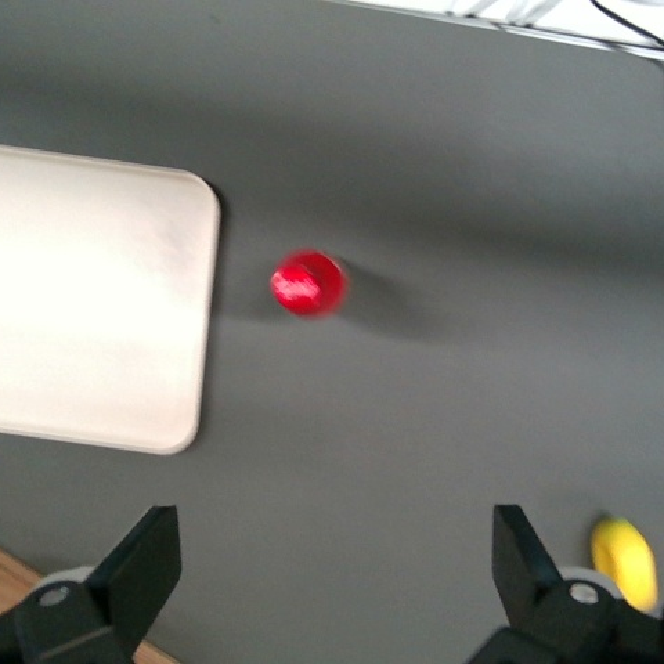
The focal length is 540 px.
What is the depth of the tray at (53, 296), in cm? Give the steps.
Physical span ≈ 27.2 cm
Edge pixels: (35, 436), (72, 156)
Apparent span = √((72 − 35)² + (436 − 156)²) = 282 px
Depth = focal length × physical span / apparent span = 540 × 27.2 / 282 = 52.1 cm
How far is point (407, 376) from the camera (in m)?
0.519
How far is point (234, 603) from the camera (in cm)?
54.3
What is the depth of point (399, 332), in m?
0.514
